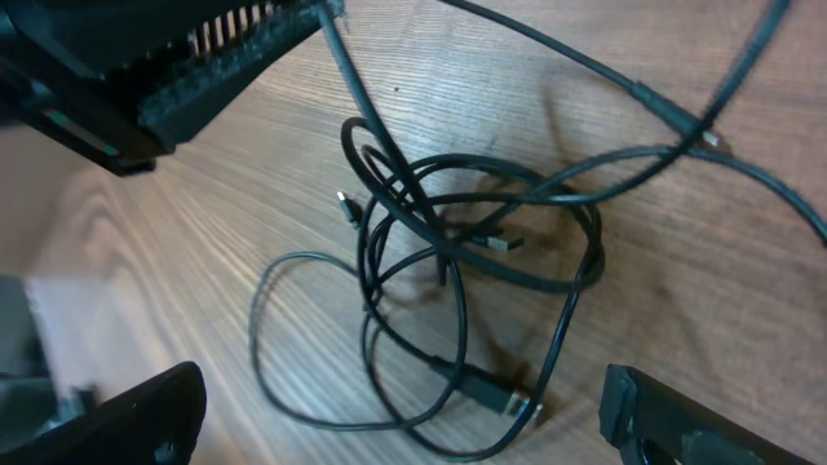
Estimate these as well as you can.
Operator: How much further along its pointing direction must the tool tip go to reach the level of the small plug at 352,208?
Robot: 17.9 centimetres
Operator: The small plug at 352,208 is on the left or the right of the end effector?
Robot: left
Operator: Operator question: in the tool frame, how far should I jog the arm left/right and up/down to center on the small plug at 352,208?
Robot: left: 3.8 centimetres, down: 2.7 centimetres
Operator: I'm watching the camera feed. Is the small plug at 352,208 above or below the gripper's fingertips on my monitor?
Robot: above
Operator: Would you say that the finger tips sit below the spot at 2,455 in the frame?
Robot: no
